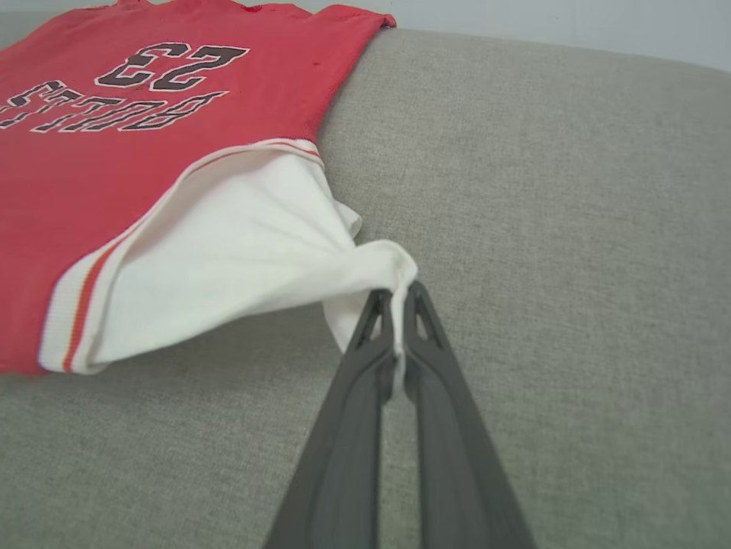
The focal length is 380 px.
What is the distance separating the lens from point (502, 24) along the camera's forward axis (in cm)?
45.7

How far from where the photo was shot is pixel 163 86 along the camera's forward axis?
269mm

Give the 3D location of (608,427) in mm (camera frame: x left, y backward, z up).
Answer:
(-94, -136, -60)

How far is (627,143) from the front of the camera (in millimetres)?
224

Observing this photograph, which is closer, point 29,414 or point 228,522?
point 228,522

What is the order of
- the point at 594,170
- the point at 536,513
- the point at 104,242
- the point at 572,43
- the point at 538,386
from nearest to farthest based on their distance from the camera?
1. the point at 536,513
2. the point at 538,386
3. the point at 104,242
4. the point at 594,170
5. the point at 572,43

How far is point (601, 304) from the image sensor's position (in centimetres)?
16.2

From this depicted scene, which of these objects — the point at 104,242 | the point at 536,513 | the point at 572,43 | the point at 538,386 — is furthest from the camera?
the point at 572,43

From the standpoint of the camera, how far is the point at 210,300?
144 millimetres

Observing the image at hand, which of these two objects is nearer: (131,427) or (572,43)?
(131,427)

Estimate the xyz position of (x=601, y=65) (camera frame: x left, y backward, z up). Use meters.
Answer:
(-0.198, -0.290, 0.176)

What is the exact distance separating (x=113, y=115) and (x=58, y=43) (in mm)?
171

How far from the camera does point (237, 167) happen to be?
6.96 inches

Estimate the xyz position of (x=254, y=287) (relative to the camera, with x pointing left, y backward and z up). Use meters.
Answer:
(0.041, -0.142, -0.005)

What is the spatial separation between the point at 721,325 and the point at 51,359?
28.4 cm

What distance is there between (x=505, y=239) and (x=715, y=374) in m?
0.11

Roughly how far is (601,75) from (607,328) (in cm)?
23.7

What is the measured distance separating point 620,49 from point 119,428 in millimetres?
613

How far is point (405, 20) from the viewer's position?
486mm

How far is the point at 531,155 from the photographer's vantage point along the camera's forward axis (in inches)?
8.58

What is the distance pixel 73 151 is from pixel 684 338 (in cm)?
33.9

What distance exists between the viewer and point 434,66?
28.6 centimetres

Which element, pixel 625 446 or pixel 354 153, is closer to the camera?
pixel 625 446
